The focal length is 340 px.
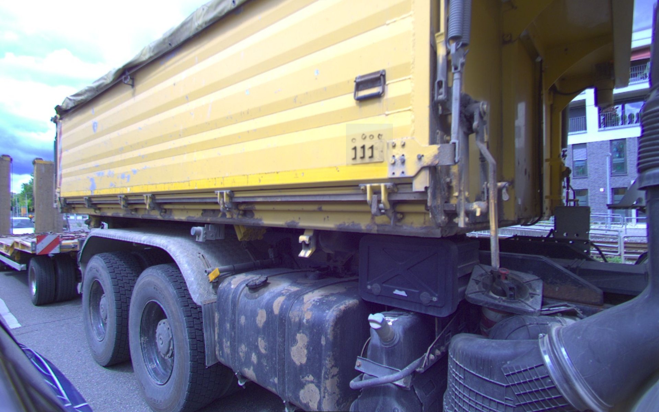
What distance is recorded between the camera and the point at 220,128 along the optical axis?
162 cm

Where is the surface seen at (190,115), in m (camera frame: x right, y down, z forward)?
(-0.67, -0.44, 1.73)

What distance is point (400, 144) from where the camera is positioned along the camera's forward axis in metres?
1.17

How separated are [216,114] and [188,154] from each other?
0.30 m

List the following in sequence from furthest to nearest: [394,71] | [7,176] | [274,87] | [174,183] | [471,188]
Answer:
[7,176] → [174,183] → [274,87] → [394,71] → [471,188]

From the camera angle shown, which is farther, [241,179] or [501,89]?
[241,179]

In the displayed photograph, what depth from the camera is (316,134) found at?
4.79 feet

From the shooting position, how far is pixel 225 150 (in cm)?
197

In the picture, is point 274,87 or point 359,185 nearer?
point 359,185

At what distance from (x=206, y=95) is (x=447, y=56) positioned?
1096 millimetres

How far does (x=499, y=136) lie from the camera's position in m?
1.17

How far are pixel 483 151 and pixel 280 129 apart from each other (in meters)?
1.04

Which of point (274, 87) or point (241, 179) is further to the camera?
point (241, 179)

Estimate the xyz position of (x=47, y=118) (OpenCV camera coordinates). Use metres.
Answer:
(-3.36, -1.02, 4.15)

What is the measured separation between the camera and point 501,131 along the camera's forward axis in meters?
1.22

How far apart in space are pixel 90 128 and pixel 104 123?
14.9 inches

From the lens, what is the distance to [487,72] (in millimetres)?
1275

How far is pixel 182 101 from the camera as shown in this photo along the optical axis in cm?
191

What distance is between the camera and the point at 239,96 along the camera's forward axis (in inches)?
64.0

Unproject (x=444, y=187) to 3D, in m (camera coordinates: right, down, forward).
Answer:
(0.35, -0.05, 1.01)

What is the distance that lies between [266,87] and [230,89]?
18 centimetres

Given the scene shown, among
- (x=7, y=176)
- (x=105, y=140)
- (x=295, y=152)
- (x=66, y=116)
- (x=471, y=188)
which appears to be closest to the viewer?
(x=471, y=188)

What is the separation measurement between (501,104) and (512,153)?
0.18 metres
